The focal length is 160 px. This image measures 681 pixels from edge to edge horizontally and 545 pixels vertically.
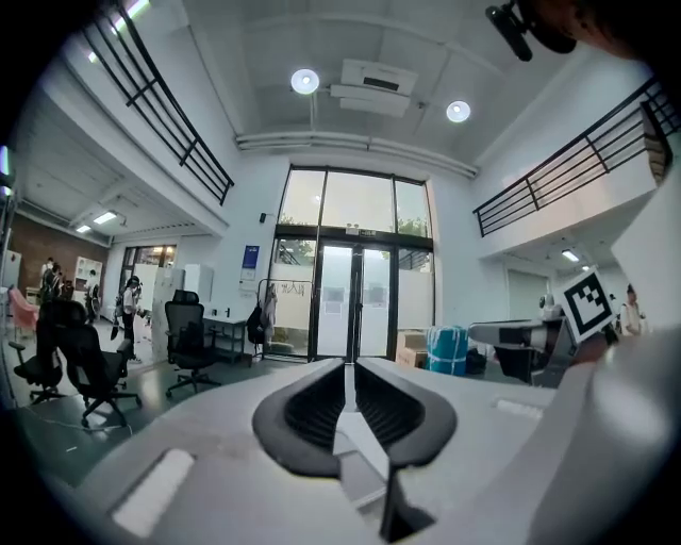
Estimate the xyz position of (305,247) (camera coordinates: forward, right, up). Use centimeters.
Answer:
(307.4, -75.3, 59.3)

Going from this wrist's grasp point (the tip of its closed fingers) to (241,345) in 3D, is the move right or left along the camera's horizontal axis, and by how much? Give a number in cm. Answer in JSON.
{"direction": "left", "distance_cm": 178.8}

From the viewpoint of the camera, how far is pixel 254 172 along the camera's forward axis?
2.926 m

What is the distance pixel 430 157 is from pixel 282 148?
11.206 feet

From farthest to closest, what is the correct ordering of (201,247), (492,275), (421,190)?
1. (421,190)
2. (492,275)
3. (201,247)

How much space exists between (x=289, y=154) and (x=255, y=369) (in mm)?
4304

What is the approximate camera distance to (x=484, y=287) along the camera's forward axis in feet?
9.526

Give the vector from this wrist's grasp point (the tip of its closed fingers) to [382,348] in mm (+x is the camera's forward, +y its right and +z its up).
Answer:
(2782, 725, -1310)

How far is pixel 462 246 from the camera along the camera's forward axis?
9.831ft

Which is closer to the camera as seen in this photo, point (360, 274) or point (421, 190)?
point (360, 274)

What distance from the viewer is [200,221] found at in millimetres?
2030

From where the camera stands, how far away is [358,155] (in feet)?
10.005

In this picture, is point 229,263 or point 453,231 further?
point 453,231

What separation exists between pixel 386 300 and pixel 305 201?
2.647 m

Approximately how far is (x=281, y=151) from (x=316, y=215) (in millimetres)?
1855

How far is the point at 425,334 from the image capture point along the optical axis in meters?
2.520

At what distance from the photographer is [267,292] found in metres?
2.688

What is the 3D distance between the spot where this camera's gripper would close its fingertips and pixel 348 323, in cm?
291.4

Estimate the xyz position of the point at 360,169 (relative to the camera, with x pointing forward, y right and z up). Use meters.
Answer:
(3.402, 0.379, 2.580)

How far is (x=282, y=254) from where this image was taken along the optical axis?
118.94 inches

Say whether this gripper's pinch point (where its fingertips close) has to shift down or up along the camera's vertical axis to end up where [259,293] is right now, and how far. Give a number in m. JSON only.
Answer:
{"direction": "down", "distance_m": 0.219}

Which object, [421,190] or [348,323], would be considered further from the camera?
[421,190]

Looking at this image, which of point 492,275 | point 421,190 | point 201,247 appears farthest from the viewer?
point 421,190

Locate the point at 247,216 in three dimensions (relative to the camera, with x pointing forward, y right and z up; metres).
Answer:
(2.775, -1.909, 1.206)

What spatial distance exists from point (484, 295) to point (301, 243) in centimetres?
409.6

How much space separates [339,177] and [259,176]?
181.5 cm

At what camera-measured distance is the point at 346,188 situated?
3311mm
